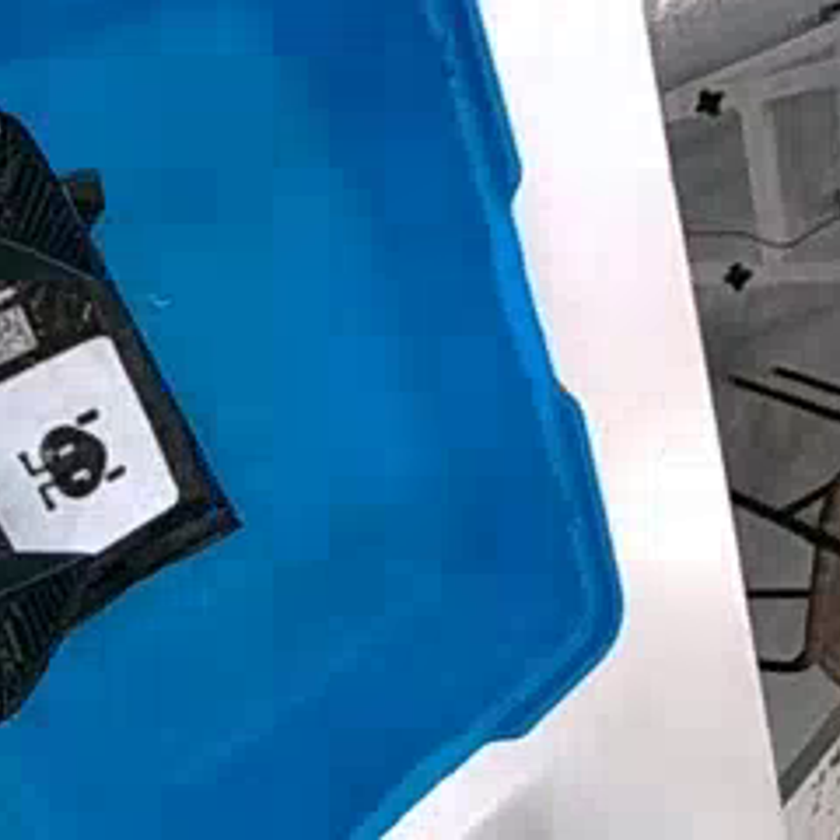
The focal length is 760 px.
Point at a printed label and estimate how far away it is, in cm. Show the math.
Pixel: (50, 435)
Edges: (21, 373), (107, 545)
Span in the image = sqrt((107 - 21)^2 + (545 - 373)^2) = 192 px
True span: about 6.3 cm
Depth = focal length * true span / span in the image = 760 * 6.3 / 192 = 24.9 cm
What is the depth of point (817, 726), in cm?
236.8
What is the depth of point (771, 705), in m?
2.191
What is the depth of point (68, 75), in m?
0.247
